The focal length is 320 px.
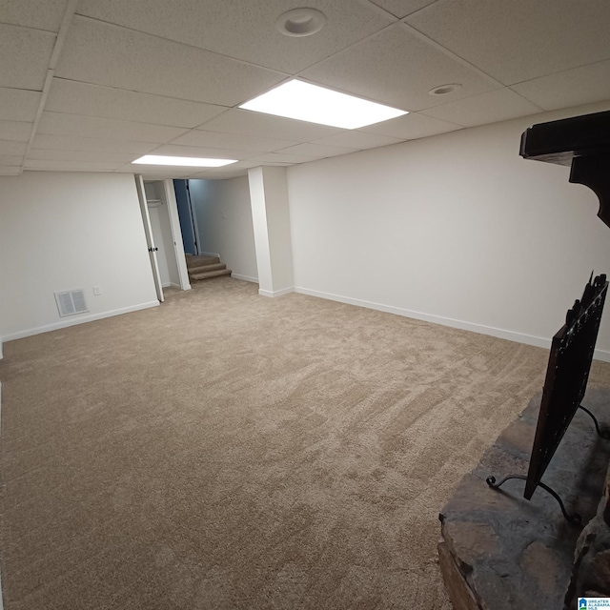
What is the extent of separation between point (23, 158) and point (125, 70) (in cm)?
268

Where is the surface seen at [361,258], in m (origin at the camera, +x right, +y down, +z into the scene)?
(0.83, -0.67, 4.72)

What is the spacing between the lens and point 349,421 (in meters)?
2.38

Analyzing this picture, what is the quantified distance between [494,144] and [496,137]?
2.3 inches

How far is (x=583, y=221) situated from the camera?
9.22ft

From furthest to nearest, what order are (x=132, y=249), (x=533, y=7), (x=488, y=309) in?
(x=132, y=249), (x=488, y=309), (x=533, y=7)

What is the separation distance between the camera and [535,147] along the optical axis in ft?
3.11

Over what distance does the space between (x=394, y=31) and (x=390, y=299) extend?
348cm

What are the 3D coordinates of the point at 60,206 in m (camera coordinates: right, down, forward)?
(-3.43, -1.38, 4.55)

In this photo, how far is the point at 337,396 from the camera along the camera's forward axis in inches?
106

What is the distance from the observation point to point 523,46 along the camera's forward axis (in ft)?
4.90

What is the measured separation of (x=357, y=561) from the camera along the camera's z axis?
1.45 m

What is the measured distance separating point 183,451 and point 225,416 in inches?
16.6

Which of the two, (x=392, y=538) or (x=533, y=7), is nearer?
(x=533, y=7)

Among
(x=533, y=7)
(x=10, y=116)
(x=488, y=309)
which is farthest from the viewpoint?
(x=488, y=309)

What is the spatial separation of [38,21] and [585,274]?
3890 millimetres

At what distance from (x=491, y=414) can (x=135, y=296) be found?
5.31 m

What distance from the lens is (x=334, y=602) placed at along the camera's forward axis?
4.26ft

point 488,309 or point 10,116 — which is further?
point 488,309

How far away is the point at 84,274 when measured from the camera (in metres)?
4.89

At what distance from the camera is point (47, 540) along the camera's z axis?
64.2 inches

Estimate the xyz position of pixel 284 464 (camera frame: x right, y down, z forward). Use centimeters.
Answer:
(-13, 100, 203)

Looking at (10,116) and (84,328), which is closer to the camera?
(10,116)
